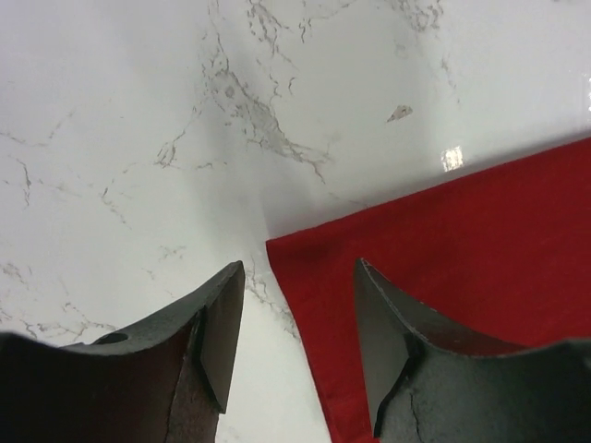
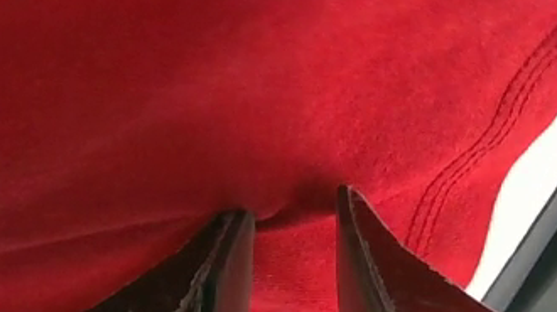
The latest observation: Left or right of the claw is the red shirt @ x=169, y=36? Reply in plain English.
I'd say left.
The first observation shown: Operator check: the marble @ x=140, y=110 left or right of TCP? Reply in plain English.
Pretty sure it's left.
